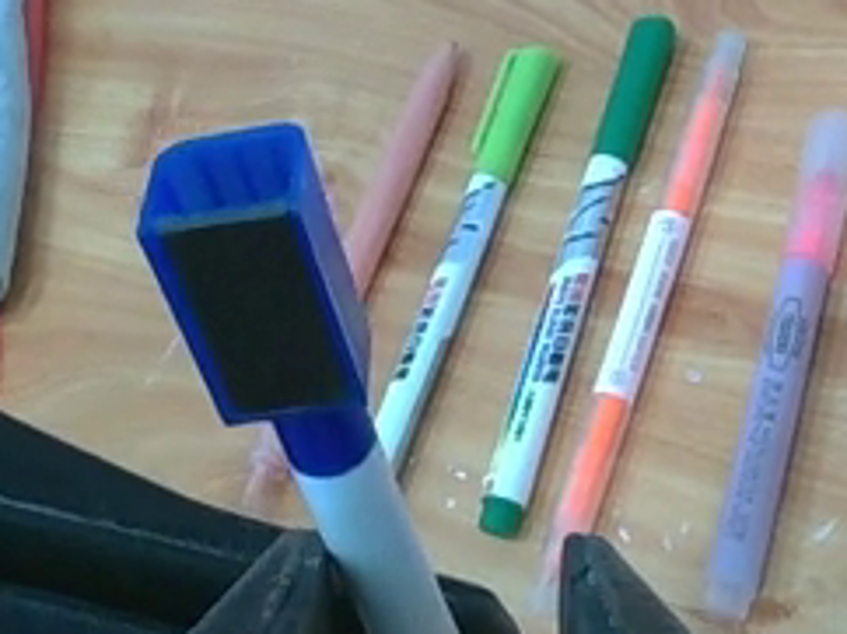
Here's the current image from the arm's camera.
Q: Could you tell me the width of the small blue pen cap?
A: 0.015 metres
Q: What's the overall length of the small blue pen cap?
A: 0.024 metres
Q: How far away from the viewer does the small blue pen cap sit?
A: 0.106 metres
